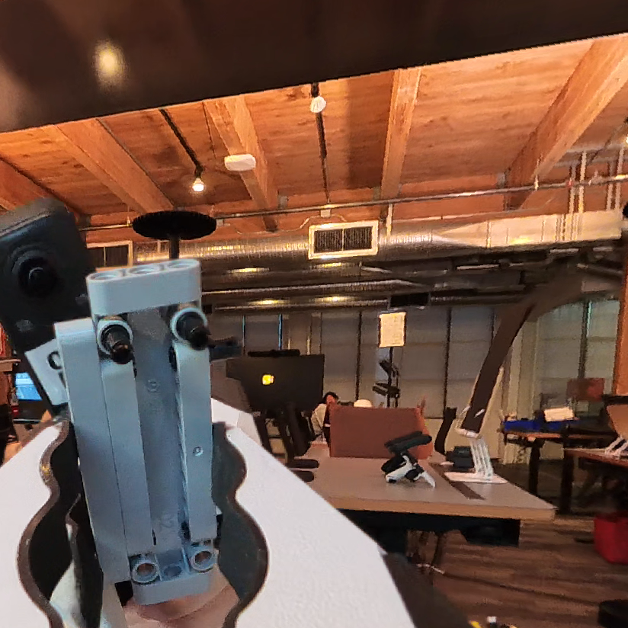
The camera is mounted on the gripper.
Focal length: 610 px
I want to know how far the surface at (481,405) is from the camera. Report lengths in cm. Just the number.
217.0
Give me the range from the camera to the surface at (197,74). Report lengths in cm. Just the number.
302.6
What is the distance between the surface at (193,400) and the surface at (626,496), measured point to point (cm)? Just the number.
505.5
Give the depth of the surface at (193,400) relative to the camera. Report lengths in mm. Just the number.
129
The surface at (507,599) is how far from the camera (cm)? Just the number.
339.3
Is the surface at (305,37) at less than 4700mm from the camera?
yes
